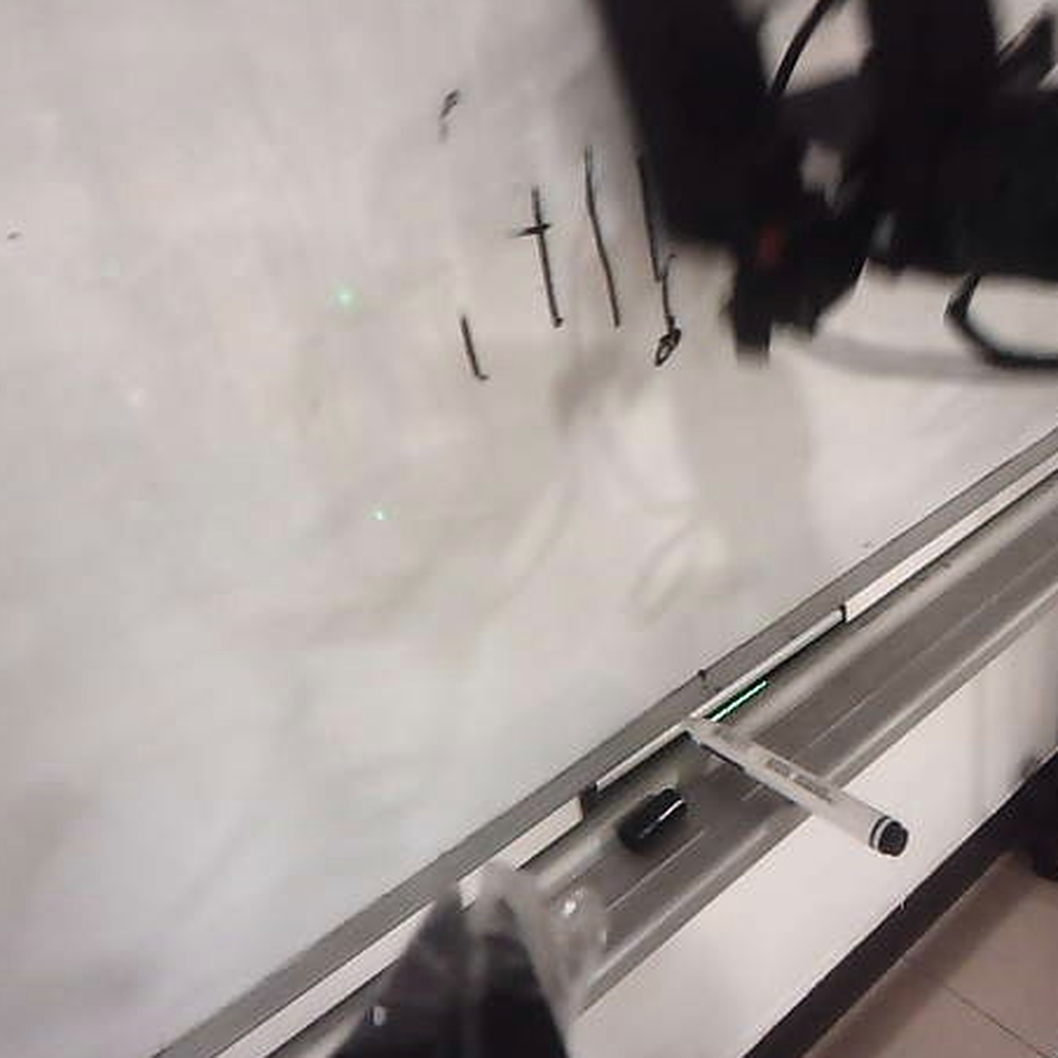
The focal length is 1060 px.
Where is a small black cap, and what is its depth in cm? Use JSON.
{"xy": [654, 822], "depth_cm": 49.7}
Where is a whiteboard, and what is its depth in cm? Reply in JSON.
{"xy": [153, 527], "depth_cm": 32.0}
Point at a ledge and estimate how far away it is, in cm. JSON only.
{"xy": [972, 616], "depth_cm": 59.6}
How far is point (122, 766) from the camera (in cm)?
34.2
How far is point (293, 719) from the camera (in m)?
0.379
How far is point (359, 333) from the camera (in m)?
0.343
